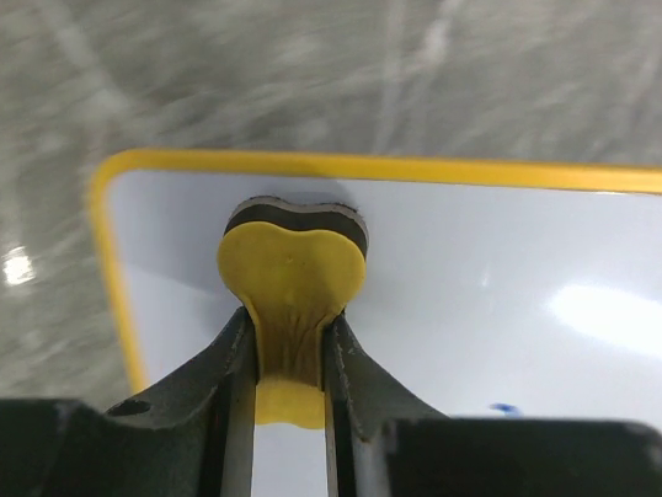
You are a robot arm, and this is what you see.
true distance the yellow eraser seen at column 291, row 267 to pixel column 47, row 166 - 3.9in
the yellow eraser seen at column 291, row 267 z distance from camera - 4.7in
pixel column 96, row 230 vs pixel column 76, row 21 closest - pixel column 76, row 21
depth at pixel column 234, row 16 - 6.9in
depth reading for pixel column 47, row 166 - 6.2in
more distant: pixel column 575, row 399 or pixel column 16, row 445 - pixel column 575, row 399
viewer distance to pixel column 510, row 321 - 5.7in
pixel column 76, row 21 to pixel column 510, row 321 dist - 6.4in
